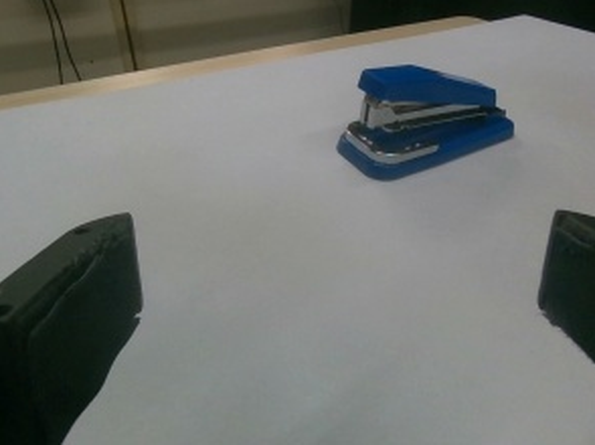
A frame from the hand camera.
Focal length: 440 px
wondering how long the stapler at (434, 118) is
A: 12 millimeters B: 25 millimeters C: 114 millimeters D: 53 millimeters
-> C: 114 millimeters
teleop here, will the stapler at (434, 118) fit between the pads at 140 millimeters open?
A: Yes B: No
-> A: Yes
What's the camera depth reading for the stapler at (434, 118)?
A: 301 millimeters B: 183 millimeters
-> A: 301 millimeters
